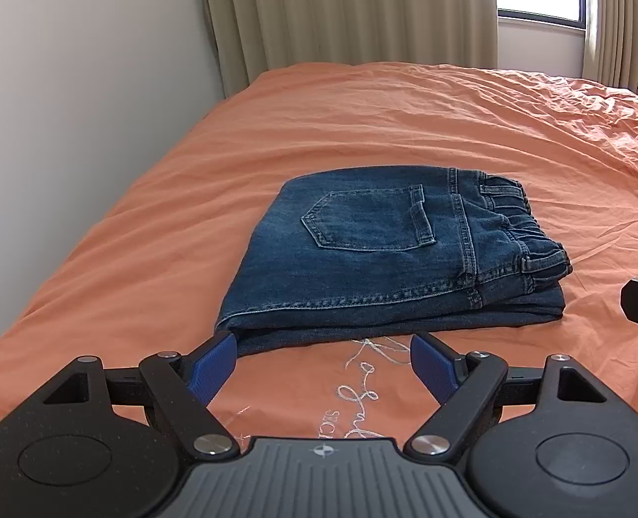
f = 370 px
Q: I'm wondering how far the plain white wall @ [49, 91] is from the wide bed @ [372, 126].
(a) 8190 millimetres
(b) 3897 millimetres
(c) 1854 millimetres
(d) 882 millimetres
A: (d)
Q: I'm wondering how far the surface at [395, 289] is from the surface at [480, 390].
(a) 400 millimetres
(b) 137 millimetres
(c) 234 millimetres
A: (c)
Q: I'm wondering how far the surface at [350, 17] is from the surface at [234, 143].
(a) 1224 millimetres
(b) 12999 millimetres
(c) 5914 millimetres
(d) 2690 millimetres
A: (a)
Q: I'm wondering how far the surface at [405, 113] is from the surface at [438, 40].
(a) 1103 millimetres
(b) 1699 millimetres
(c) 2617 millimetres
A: (a)
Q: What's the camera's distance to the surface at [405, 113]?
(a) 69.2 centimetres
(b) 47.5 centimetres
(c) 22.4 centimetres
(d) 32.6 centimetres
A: (a)
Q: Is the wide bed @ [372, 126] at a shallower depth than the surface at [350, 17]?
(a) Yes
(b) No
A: (a)
